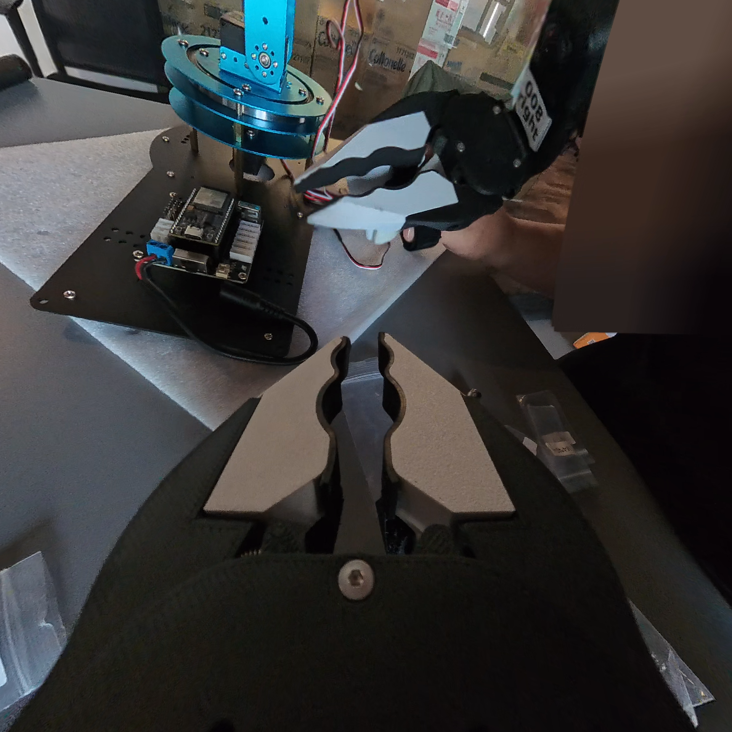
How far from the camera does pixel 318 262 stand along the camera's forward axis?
256 mm

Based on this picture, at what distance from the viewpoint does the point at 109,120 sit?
0.28m

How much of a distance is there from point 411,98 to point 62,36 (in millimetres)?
2205

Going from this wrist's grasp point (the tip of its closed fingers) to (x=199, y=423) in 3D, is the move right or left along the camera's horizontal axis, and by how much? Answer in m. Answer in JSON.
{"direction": "left", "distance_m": 0.087}

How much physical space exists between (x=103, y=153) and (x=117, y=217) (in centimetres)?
9.4

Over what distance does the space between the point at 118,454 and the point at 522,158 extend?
0.992 ft

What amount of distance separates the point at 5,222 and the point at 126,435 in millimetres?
163

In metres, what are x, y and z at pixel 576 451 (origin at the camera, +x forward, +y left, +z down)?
(0.229, -0.157, 0.064)

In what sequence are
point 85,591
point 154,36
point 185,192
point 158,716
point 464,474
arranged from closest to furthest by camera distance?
point 158,716, point 464,474, point 85,591, point 185,192, point 154,36

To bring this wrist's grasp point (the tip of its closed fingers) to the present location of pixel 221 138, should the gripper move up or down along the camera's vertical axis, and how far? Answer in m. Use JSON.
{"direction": "up", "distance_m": 0.148}

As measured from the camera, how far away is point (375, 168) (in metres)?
0.22

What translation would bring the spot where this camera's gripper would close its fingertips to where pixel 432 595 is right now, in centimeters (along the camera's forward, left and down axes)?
(-10.4, -1.1, 5.0)

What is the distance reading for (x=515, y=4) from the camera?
6.758 feet

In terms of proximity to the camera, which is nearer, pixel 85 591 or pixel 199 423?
pixel 85 591

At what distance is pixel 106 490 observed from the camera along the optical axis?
0.13 meters

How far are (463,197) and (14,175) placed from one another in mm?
304

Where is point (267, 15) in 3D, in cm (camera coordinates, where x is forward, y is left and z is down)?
(19.3, 6.2, -22.0)

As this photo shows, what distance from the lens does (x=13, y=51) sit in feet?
4.78

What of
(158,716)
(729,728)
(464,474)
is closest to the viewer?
(158,716)

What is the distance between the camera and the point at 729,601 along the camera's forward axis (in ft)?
0.66

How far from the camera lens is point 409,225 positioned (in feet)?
0.69

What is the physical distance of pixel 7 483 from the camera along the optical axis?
125mm

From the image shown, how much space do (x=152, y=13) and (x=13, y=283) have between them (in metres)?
2.20

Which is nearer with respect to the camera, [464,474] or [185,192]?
[464,474]

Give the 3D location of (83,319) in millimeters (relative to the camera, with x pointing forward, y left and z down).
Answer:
(169, 155, -25)

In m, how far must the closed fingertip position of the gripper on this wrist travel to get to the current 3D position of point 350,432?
0.06
